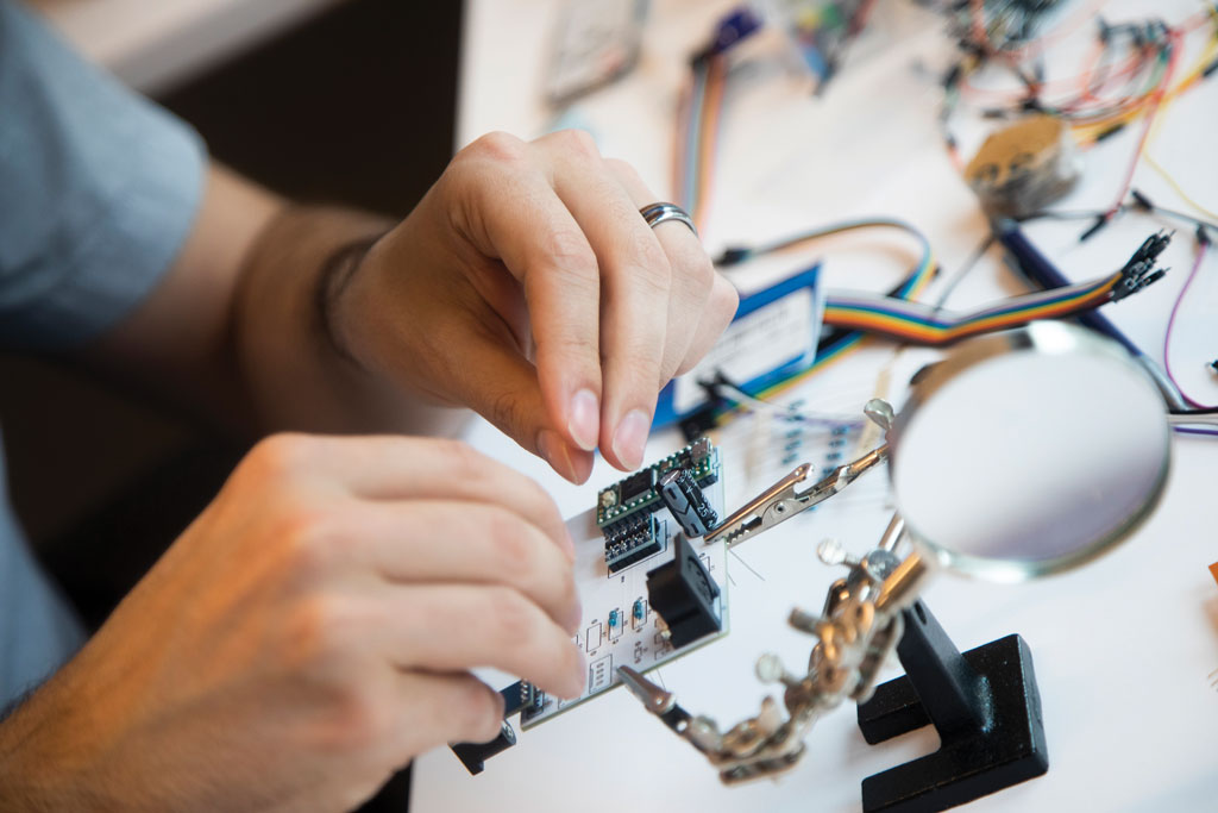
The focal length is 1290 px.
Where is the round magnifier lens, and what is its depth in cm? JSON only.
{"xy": [1028, 451], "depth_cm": 27.0}
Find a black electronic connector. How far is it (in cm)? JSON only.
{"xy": [685, 596], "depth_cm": 32.0}
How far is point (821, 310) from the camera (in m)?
0.444
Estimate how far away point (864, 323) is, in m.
0.439
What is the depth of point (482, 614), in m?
0.294
